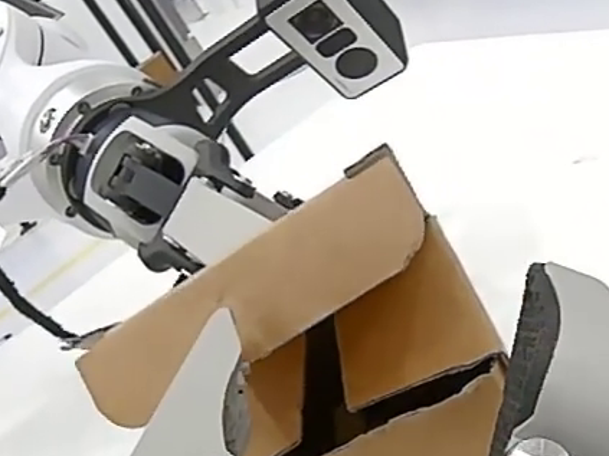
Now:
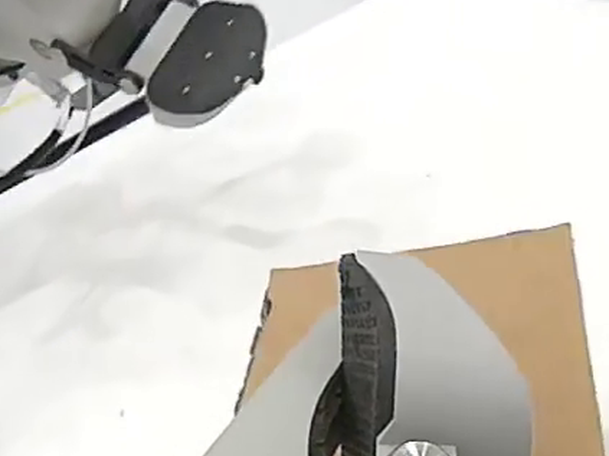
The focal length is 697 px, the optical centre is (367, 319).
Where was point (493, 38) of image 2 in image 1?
[455, 84]
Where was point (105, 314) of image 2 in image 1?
hidden
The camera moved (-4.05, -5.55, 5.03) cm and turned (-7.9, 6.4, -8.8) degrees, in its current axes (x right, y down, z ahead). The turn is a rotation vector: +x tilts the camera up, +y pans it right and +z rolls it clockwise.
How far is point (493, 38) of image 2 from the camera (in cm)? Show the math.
Match in image 1: (455, 84)
Lens distortion: too large to triangulate
Estimated depth ≈ 45.0 cm
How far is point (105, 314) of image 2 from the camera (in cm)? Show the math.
Match in image 1: hidden, so can't triangulate
Estimated depth ≈ 36.5 cm
